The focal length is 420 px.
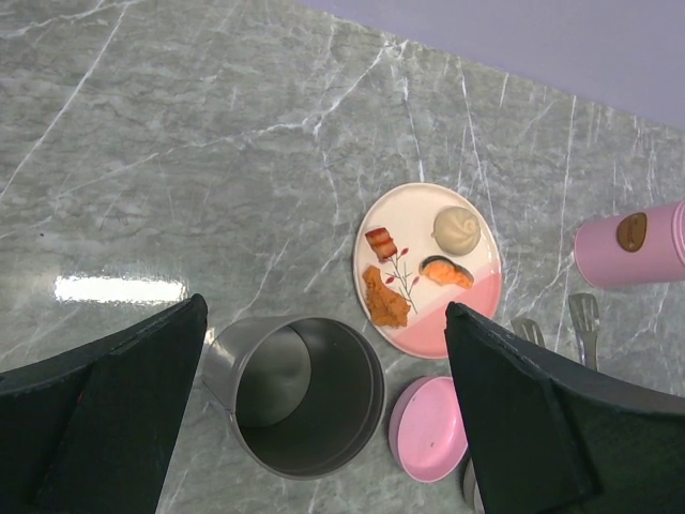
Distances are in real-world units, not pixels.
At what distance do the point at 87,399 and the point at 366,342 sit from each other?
22.7cm

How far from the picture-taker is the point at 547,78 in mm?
645

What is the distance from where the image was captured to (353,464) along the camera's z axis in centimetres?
43.6

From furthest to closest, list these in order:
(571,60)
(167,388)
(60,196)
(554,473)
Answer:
(571,60) → (60,196) → (167,388) → (554,473)

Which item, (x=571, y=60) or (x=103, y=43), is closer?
(x=103, y=43)

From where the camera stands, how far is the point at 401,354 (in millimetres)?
479

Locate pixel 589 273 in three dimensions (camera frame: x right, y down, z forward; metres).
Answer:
(0.369, 0.021, 0.619)

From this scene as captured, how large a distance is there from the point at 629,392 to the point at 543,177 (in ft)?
2.040

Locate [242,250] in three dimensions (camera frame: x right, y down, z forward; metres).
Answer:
(-0.099, -0.010, 0.420)

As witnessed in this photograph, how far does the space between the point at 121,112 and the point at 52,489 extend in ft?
1.295

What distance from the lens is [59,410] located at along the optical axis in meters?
0.073

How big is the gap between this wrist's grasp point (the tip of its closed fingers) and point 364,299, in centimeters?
31.0

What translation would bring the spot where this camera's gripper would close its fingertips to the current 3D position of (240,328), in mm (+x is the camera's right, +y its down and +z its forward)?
(-80, 41, 207)

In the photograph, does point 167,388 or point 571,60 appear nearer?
point 167,388

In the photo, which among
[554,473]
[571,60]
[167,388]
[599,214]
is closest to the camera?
[554,473]

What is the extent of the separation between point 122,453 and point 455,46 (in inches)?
24.43

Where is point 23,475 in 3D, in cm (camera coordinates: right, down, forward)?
(-5.1, 3.5, 6.7)

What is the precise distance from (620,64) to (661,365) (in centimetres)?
48.0

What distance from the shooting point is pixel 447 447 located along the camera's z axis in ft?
1.569

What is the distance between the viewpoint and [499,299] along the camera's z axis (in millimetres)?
530

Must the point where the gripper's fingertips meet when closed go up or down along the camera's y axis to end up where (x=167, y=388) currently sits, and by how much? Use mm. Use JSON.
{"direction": "down", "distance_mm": 19}

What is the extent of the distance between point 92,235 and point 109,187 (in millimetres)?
46

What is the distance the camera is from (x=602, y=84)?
660 mm

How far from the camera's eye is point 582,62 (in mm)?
611

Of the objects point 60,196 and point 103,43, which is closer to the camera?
point 60,196

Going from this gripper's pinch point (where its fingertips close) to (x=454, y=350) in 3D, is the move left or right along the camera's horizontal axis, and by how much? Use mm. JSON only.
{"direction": "right", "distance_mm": 43}

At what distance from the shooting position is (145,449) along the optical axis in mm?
105
